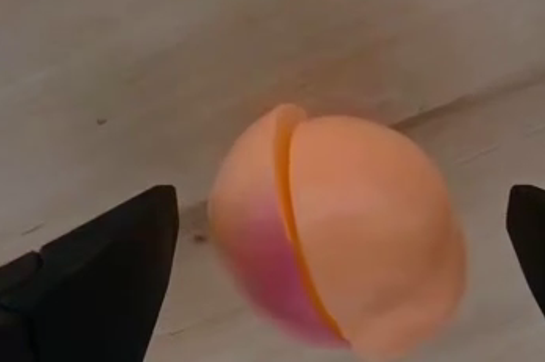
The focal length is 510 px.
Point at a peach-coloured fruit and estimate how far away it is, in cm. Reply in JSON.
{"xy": [340, 240], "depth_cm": 9.0}
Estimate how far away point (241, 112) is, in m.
0.127
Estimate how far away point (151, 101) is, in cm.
12.4
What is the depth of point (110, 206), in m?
0.132
